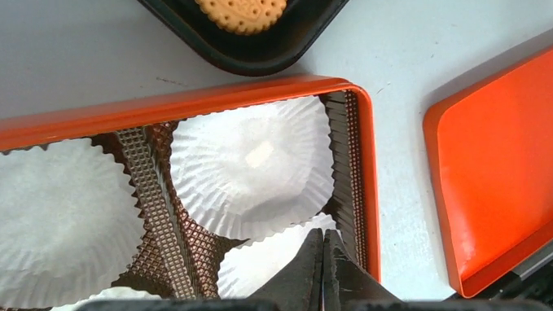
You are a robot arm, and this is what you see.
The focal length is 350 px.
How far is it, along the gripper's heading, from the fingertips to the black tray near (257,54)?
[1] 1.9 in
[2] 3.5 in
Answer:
[2] 3.5 in
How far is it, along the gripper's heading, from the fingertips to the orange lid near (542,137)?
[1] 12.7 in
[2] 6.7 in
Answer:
[2] 6.7 in
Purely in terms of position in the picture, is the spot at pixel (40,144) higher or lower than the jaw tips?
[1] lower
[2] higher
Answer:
[2] higher
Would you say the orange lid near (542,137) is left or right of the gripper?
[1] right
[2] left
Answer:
[1] right
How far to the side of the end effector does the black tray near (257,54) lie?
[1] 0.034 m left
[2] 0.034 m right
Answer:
[1] 0.034 m left
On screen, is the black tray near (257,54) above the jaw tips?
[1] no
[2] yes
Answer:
[2] yes
